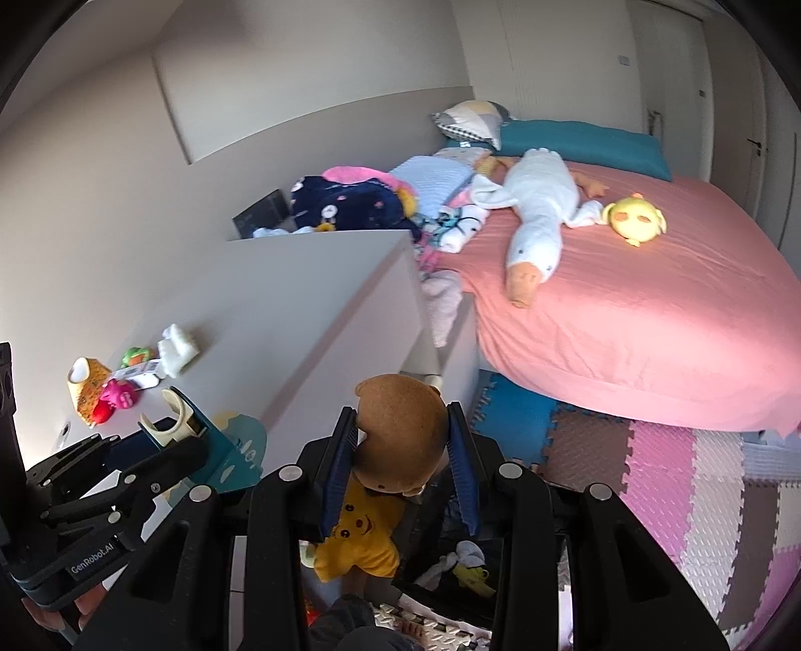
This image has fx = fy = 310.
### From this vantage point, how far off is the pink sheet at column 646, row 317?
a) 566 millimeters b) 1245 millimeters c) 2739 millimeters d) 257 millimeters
a

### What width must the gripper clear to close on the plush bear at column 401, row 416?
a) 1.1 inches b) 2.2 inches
a

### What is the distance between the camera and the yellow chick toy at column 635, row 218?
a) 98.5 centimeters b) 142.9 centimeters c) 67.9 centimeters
c

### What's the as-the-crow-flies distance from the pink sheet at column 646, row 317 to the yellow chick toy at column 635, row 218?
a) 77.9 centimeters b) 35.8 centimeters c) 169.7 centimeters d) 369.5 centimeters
b

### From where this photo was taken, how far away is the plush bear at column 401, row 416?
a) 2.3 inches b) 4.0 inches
b

